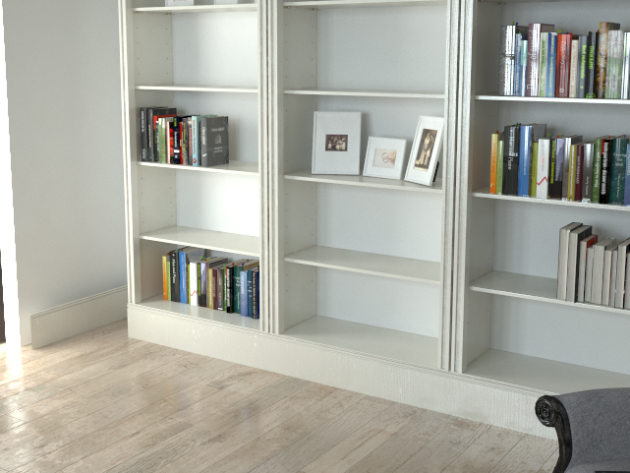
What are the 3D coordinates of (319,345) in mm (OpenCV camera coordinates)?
(24, 520, 4191)

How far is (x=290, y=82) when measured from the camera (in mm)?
4194

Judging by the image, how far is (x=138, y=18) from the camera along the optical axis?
4.62 m

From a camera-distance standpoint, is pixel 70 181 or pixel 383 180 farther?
pixel 70 181

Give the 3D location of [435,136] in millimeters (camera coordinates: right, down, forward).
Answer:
(539, -447, 3863)

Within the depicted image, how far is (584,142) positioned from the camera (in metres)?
3.71

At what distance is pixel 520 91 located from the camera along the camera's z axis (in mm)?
3524

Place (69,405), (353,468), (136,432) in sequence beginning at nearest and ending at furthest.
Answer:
(353,468) → (136,432) → (69,405)

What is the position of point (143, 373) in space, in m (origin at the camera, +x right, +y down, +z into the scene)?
(-0.85, 0.67, 4.36)

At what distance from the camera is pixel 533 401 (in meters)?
3.63

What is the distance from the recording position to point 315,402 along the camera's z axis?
3.99 metres

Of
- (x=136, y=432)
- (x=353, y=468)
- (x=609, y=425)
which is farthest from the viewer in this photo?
(x=136, y=432)

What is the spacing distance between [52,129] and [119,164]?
55 cm

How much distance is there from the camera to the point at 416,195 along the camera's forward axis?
420 centimetres

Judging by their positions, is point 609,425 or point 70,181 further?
point 70,181

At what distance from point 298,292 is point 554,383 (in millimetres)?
1381

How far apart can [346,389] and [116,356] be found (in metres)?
1.27

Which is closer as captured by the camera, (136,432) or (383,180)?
(136,432)

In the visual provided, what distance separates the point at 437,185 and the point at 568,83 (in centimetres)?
75

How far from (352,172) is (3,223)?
191 centimetres

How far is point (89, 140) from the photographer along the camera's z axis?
4974 millimetres

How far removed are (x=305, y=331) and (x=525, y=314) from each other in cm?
108

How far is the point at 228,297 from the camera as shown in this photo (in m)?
4.65
